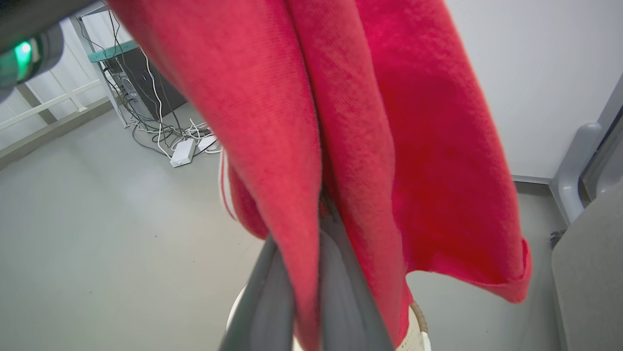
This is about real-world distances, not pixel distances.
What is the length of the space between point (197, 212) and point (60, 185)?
3.497 ft

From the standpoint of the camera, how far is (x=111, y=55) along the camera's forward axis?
1.372m

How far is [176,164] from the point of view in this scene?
114.7cm

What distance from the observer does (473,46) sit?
1.547ft

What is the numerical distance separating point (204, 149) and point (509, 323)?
1269mm

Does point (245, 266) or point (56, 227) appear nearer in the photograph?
point (245, 266)

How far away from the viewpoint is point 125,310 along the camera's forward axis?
612 mm

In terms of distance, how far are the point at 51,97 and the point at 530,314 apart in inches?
123.85

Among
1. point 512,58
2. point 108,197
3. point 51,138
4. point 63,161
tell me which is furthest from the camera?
point 51,138

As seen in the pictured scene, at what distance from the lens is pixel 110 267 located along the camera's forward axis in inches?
29.13

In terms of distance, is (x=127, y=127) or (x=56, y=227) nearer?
(x=56, y=227)

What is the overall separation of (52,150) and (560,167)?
2806 mm

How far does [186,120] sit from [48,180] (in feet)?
2.826

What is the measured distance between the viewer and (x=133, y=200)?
3.284ft

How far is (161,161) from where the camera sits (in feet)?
3.987

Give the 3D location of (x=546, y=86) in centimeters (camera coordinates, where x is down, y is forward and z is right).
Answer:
(-18.0, 46.0, 48.8)

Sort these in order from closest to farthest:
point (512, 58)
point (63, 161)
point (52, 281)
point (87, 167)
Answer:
point (512, 58)
point (52, 281)
point (87, 167)
point (63, 161)

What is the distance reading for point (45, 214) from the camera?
1.067 m

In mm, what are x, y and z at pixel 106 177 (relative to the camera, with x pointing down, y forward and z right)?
(17, 1212, -1058)

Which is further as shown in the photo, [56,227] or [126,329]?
[56,227]

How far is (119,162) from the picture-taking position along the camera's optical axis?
51.66 inches

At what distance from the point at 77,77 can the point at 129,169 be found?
1654 mm

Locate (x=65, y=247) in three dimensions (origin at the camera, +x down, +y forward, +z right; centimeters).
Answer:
(28.0, 86.0, -92.7)
